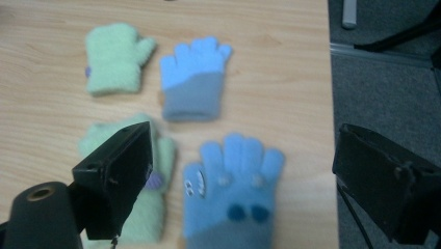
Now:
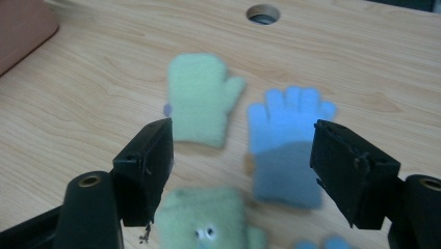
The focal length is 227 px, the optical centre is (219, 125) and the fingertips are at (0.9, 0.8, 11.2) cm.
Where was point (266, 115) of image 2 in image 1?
[175, 62]
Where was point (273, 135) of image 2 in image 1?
[180, 74]
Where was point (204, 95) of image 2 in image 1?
[118, 53]
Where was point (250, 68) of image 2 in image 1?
[160, 33]
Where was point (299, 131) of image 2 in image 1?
[201, 68]
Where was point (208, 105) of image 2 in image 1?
[123, 60]
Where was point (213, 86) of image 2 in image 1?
[127, 46]
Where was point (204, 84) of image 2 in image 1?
[118, 46]
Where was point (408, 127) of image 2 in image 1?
[288, 53]
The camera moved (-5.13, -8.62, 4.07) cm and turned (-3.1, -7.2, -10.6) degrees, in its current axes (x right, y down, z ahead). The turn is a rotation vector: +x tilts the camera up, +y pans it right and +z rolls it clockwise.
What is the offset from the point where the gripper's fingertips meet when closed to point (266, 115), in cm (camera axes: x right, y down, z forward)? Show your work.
Same point in image 1: (175, 62)
Lens distortion: small
Corrected for the turn = (175, 62) rotated by (3.1, 7.2, 10.6) degrees = (217, 45)
Disparity in y = 45 - 115 = -70 px
Pixels from centre = 45 - 125 = -80 px
Depth = (focal length × move down - pixels from centre × move ahead) / disparity = (227 × (-8.62) - (-80) × 4.07) / (-70) = (-1956.74 - (-325.6)) / (-70) = -1631.14 / (-70) = 23.3 cm
Right of the camera = (x - centre x) × depth / focal length = (266 - 219) × 23.3 / 227 = 4.8 cm
Down from the camera = (y - centre y) × depth / focal length = (115 - 125) × 23.3 / 227 = -1.0 cm
From the fingertips = (right, down, depth) - fingertips = (4.8, -1.0, 23.3) - (0.9, 0.8, 11.2) = (3.9, -1.8, 12.1) cm
Between the fingers? no
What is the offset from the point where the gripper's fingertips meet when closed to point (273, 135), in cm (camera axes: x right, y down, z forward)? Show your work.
Same point in image 1: (180, 74)
Lens distortion: small
Corrected for the turn = (180, 74) rotated by (3.1, 7.2, 10.6) degrees = (220, 58)
Disparity in y = 58 - 135 = -77 px
Pixels from centre = 58 - 125 = -67 px
Depth = (focal length × move down - pixels from centre × move ahead) / disparity = (227 × (-8.62) - (-67) × 4.07) / (-77) = (-1956.74 - (-272.69)) / (-77) = -1684.05 / (-77) = 21.9 cm
Right of the camera = (x - centre x) × depth / focal length = (273 - 219) × 21.9 / 227 = 5.2 cm
Down from the camera = (y - centre y) × depth / focal length = (135 - 125) × 21.9 / 227 = 1.0 cm
From the fingertips = (right, down, depth) - fingertips = (5.2, 1.0, 21.9) - (0.9, 0.8, 11.2) = (4.3, 0.2, 10.7) cm
Between the fingers? no
